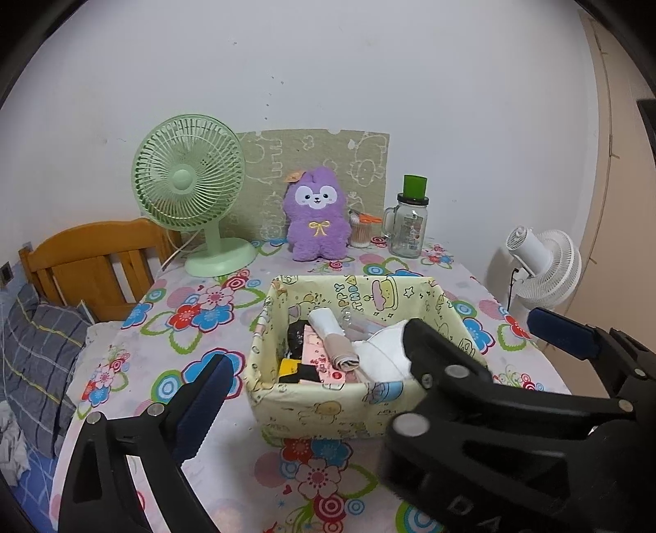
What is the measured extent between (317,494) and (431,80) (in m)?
0.822

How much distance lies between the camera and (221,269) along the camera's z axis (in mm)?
481

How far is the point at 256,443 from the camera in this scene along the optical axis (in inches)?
8.12

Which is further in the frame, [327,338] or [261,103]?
[261,103]

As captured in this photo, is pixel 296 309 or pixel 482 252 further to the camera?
pixel 482 252

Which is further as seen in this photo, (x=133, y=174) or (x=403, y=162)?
(x=403, y=162)

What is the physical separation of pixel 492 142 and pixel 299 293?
0.729 meters

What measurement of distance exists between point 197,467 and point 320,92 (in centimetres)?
70.3

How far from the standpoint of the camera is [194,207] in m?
0.370

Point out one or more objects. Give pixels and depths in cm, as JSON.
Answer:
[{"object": "purple plush toy", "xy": [315, 223], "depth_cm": 51.0}, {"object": "green desk fan", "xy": [190, 192], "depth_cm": 34.6}, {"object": "folded white cloth", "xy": [379, 359], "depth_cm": 22.6}, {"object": "pale yellow fabric storage box", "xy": [320, 405], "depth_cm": 16.5}]

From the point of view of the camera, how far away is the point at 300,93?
45.9 cm

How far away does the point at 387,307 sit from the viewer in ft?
0.994

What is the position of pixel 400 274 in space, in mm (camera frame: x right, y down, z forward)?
(141, -25, 496)

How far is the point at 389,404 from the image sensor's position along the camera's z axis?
0.173 meters

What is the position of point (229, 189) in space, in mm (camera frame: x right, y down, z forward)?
(-173, -166, 387)

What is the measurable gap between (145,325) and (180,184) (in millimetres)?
241

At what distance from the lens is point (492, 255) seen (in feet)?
2.483

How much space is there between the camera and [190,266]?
19.22 inches
